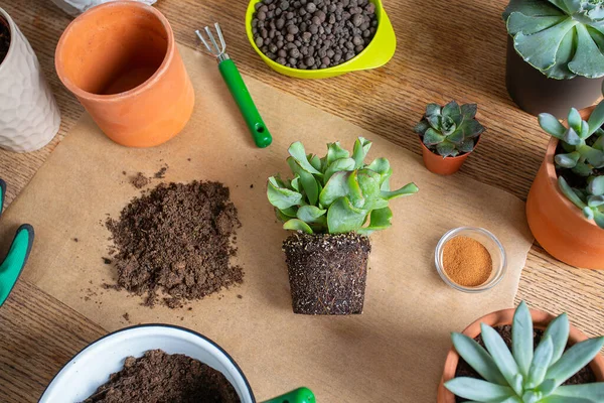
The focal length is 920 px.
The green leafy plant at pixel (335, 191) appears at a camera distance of 834 millimeters.
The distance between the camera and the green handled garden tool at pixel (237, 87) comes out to 973 millimeters.
